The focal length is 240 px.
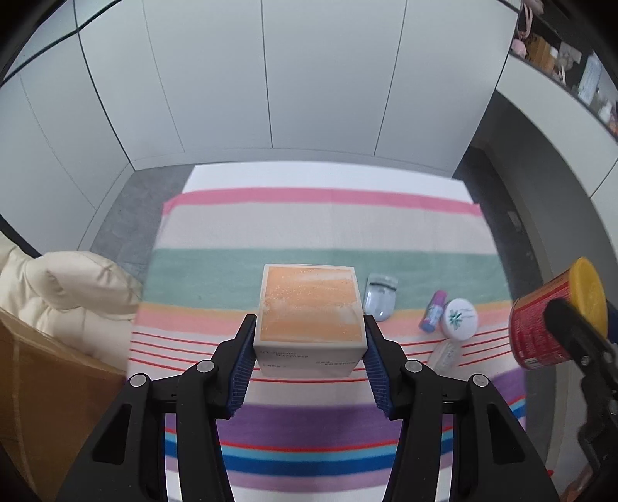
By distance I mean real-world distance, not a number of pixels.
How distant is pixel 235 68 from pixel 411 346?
99.3cm

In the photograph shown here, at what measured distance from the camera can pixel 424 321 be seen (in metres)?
0.255

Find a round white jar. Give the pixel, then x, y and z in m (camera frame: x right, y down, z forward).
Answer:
(460, 318), at (0.193, 0.072, 0.249)

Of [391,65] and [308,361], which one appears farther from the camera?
[391,65]

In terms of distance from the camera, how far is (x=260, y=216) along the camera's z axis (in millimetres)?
336

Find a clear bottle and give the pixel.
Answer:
[444,355]

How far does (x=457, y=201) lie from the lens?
36.8 centimetres

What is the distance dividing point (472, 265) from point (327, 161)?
89.3 centimetres

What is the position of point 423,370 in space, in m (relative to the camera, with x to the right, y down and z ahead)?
(0.042, 0.039, 0.072)

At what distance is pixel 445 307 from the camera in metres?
0.261

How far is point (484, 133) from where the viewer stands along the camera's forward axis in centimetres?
117.8

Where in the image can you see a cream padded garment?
(65, 293)

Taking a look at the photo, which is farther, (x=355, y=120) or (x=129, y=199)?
(x=129, y=199)

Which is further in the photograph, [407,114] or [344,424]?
[407,114]

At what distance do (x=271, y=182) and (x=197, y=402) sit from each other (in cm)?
35.7

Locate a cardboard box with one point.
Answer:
(42, 390)

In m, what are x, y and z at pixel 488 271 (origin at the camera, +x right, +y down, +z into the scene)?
(0.292, 0.015, 0.300)

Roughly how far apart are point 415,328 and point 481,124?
175.5 cm

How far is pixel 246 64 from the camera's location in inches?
24.82

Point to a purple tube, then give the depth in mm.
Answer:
[432,316], 251 mm

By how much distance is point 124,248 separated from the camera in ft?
2.732

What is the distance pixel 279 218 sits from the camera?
335 millimetres

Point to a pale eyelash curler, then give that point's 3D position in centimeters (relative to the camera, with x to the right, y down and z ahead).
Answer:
(380,297), at (8.5, 4.2, 26.4)
